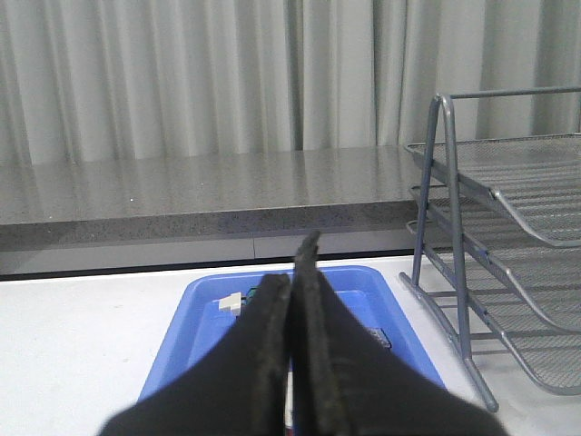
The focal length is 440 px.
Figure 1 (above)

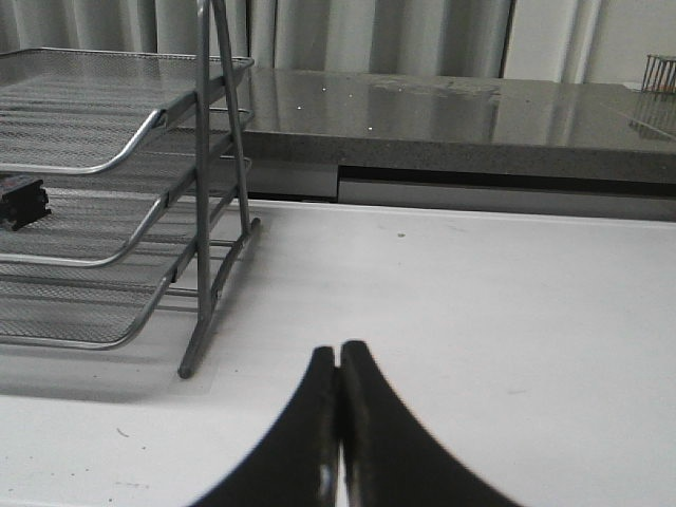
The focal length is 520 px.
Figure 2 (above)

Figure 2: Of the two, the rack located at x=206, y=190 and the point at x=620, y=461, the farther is the rack located at x=206, y=190.
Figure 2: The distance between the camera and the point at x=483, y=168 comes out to 0.7 metres.
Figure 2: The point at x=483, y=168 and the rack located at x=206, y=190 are 0.4 metres apart.
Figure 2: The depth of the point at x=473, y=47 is 1.2 metres.
